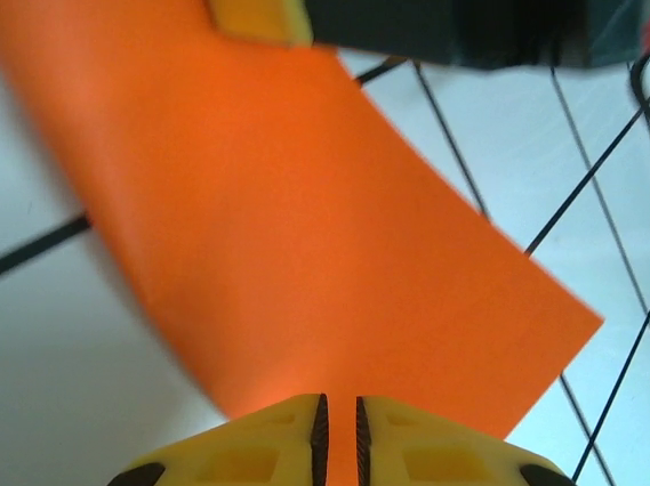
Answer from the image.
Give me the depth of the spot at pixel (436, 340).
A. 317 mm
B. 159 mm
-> B
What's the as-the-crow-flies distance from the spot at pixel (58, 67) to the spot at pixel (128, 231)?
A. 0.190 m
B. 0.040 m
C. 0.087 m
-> B
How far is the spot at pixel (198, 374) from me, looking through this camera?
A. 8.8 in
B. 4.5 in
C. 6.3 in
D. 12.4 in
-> B
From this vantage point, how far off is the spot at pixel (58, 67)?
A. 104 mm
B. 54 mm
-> A
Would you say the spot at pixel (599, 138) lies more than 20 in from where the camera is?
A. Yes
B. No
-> B
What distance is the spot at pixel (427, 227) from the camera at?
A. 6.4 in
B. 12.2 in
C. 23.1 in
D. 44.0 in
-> A
